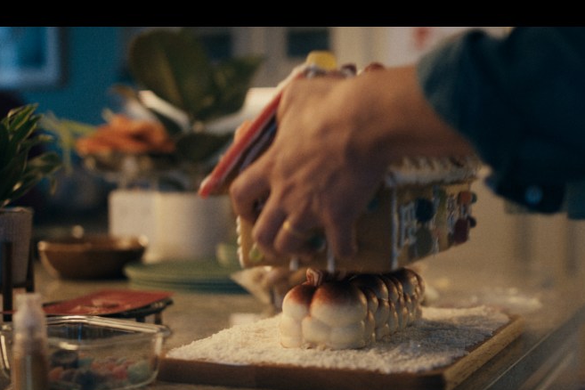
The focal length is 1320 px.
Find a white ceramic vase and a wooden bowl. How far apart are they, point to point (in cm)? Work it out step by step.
White ceramic vase: at (173, 223), depth ≈ 209.1 cm
Wooden bowl: at (91, 255), depth ≈ 193.9 cm
Gap across the image ≈ 10.8 cm
Depth gap = 209.1 - 193.9 = 15.2 cm
Straight-line distance = sqrt(gap across the image^2 + depth gap^2) = sqrt(10.8^2 + 15.2^2) = 18.6 cm
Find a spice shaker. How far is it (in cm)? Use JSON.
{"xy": [29, 354], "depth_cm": 117.0}
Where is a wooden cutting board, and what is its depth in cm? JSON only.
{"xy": [345, 377], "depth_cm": 122.6}
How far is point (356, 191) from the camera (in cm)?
115.7
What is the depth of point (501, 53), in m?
1.081
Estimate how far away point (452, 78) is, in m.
1.078
